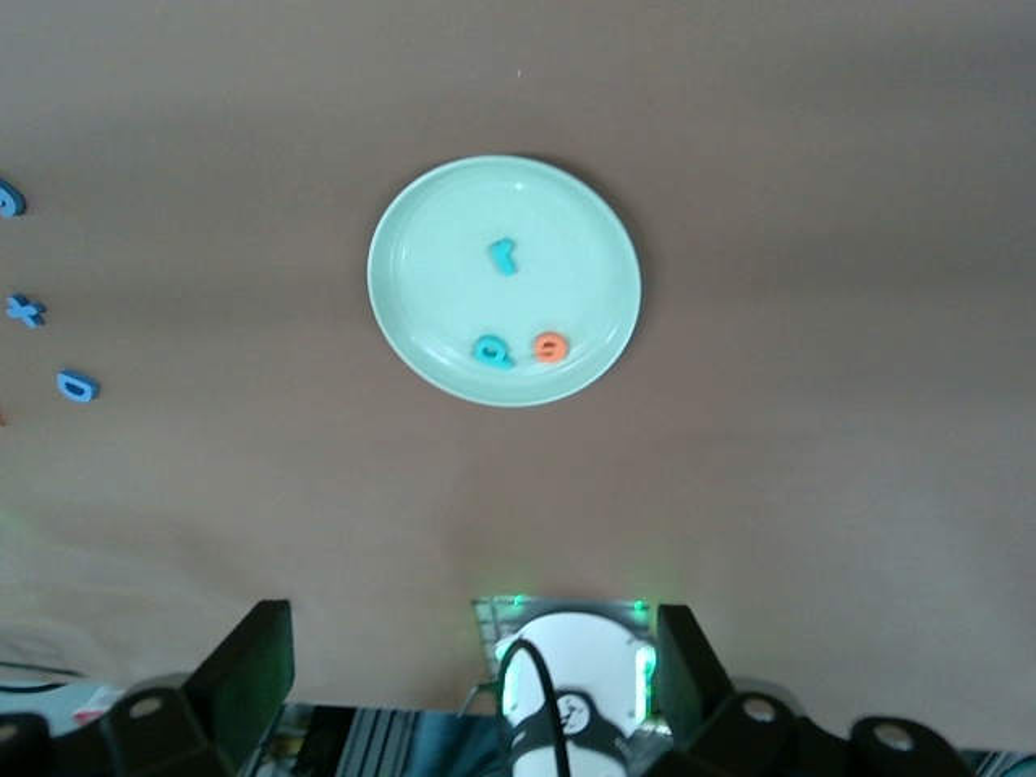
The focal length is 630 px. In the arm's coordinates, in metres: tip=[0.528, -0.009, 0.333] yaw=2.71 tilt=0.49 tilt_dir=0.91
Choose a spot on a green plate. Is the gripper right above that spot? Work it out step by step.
Green plate: at (447, 290)
Where the gripper would land: (555, 215)
Error right in the picture ≈ -0.082 m
Error up in the picture ≈ -0.061 m
Picture right, in the arm's axes = (cos(yaw), sin(yaw)) = (cos(2.71), sin(2.71)) = (-0.908, 0.418)
Picture up, in the arm's axes = (-sin(yaw), cos(yaw)) = (-0.418, -0.908)
Move = error right × picture right + error up × picture up = -0.082 × (-0.908, 0.418) + (-0.061) × (-0.418, -0.908) = (0.100, 0.021) m
Goal = tip + move = (0.528, -0.009) + (0.100, 0.021) = (0.628, 0.012) m
Length of the move = √(0.100² + 0.021²) = 0.102 m
Lined up (within 0.02 m)? 0.102 ≥ 0.02, so no
